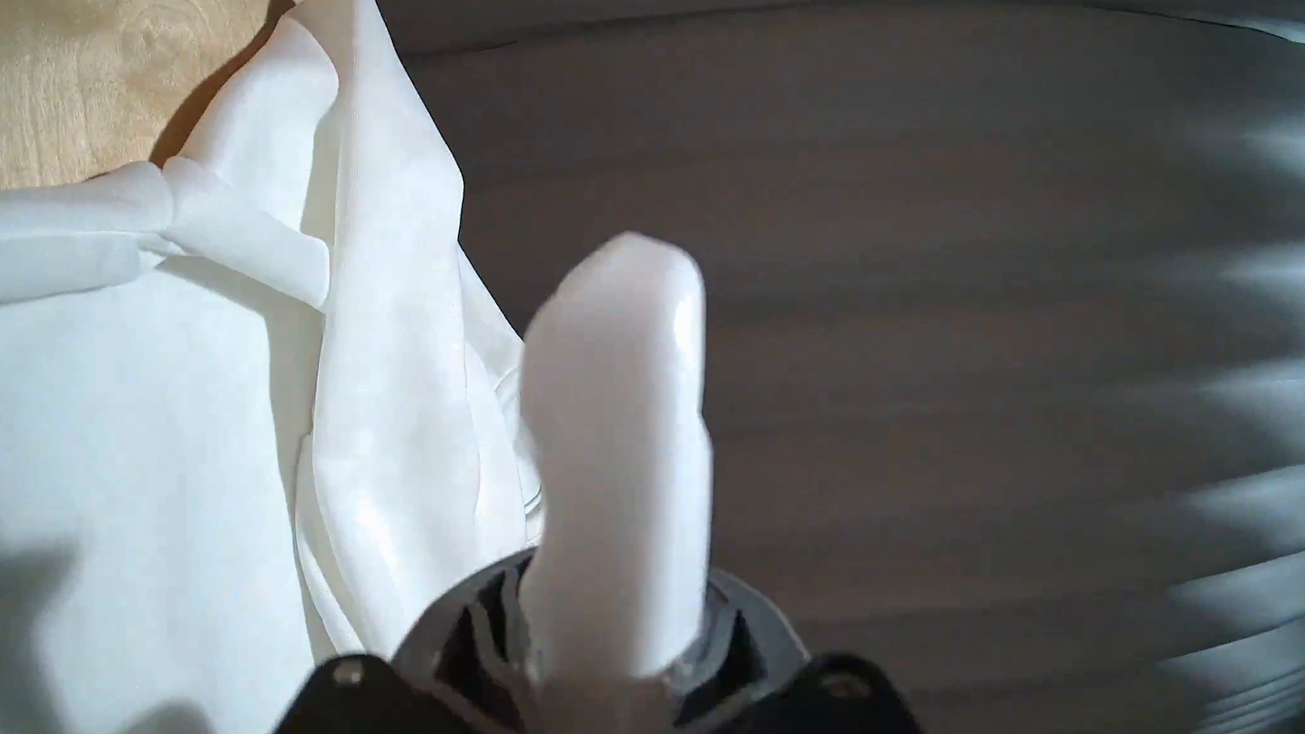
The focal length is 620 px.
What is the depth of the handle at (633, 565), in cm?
9.4
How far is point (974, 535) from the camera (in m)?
1.04
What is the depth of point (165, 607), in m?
0.19
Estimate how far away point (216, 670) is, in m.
0.21
